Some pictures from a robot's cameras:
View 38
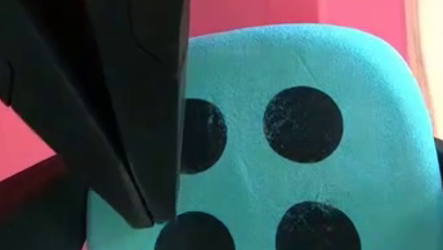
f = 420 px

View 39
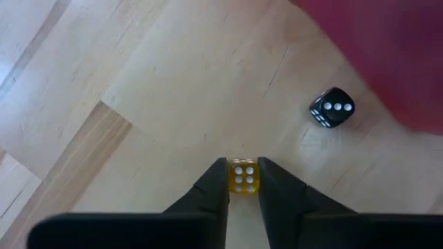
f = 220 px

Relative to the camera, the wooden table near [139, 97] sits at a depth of 114 millimeters.
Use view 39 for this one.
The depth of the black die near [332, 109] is 95 millimeters.
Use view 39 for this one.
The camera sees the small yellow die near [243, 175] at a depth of 100 millimeters.
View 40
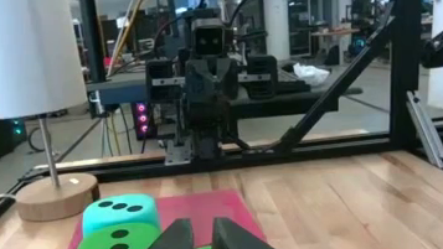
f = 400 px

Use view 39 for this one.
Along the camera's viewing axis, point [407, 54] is 105 millimeters out.
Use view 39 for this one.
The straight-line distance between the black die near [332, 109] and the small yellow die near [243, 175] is 48 millimeters.
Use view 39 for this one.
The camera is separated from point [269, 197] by 84 millimeters.
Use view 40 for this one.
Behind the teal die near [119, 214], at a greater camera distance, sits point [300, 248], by 79 millimeters.
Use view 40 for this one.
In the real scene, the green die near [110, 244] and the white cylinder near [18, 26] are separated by 374 millimeters, point to point.
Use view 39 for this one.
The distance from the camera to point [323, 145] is 108 millimeters.
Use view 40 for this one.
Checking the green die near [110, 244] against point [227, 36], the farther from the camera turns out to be point [227, 36].
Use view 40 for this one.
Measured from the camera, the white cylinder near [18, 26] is 533 millimeters away.
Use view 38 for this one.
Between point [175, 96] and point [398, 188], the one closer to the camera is point [175, 96].
